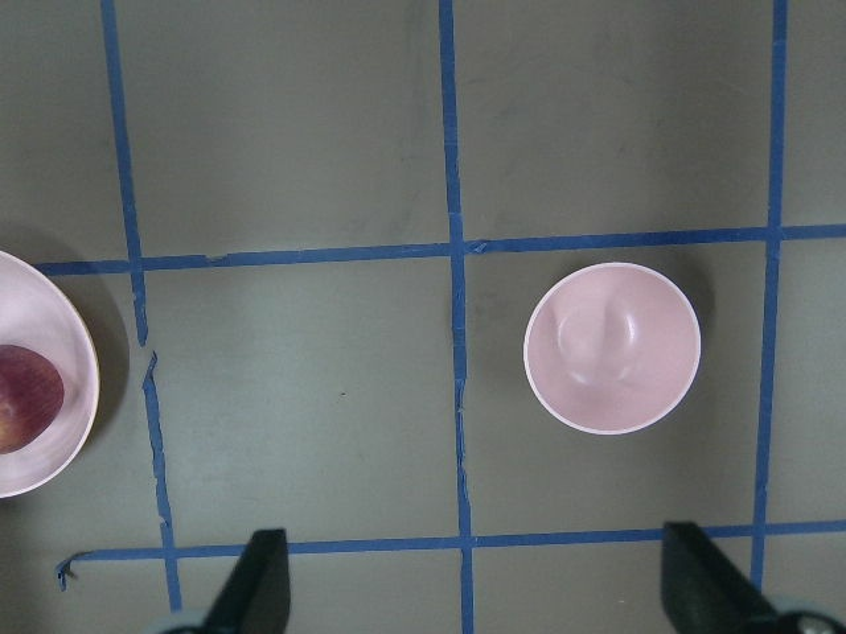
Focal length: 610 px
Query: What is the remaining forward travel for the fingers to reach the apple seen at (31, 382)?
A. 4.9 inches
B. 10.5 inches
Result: B
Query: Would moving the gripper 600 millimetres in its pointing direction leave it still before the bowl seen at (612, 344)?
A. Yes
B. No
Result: B
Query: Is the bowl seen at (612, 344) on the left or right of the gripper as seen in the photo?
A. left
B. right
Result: B
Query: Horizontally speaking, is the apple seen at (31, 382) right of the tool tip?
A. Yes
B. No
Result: B
